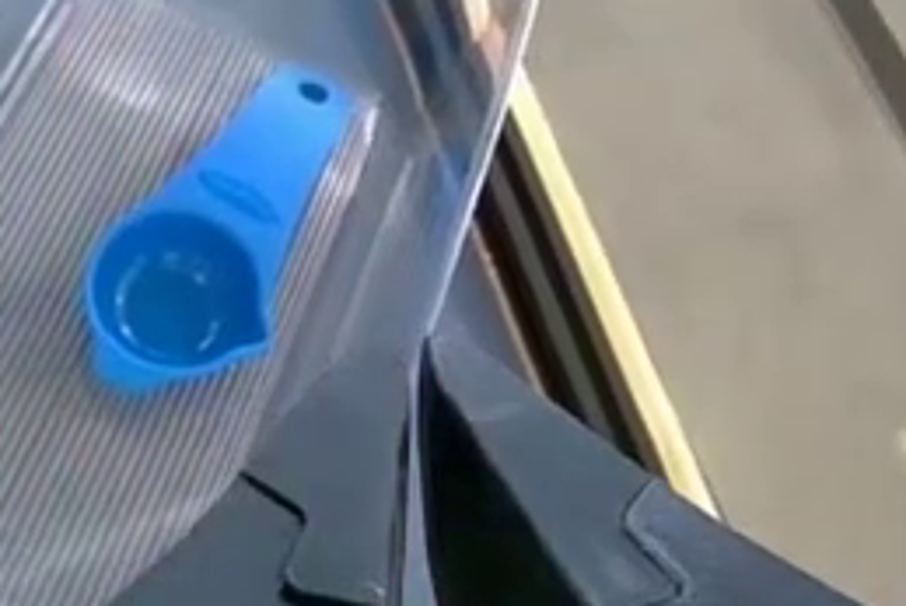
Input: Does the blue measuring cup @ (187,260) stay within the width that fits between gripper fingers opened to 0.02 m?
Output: no
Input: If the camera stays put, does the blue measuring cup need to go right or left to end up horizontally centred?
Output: right
